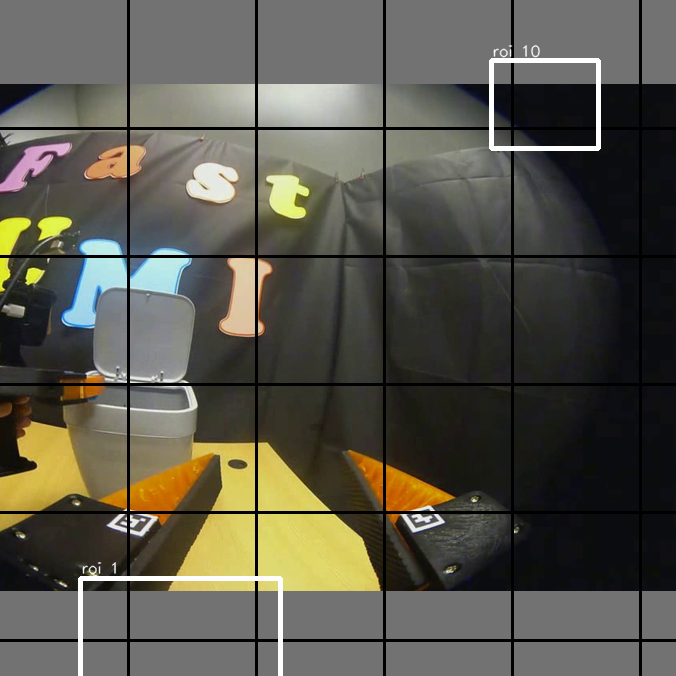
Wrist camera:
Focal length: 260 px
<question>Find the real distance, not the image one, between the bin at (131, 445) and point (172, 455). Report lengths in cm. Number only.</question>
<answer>6</answer>
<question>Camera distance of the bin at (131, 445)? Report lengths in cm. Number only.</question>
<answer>22</answer>
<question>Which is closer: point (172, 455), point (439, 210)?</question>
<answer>point (172, 455)</answer>
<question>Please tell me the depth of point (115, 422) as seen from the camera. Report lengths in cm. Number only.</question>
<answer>21</answer>
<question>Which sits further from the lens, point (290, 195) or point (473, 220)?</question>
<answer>point (290, 195)</answer>
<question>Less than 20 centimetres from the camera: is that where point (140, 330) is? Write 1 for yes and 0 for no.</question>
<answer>0</answer>
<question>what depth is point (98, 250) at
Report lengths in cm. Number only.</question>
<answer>43</answer>
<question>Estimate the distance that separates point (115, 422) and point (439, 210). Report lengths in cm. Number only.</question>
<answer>112</answer>
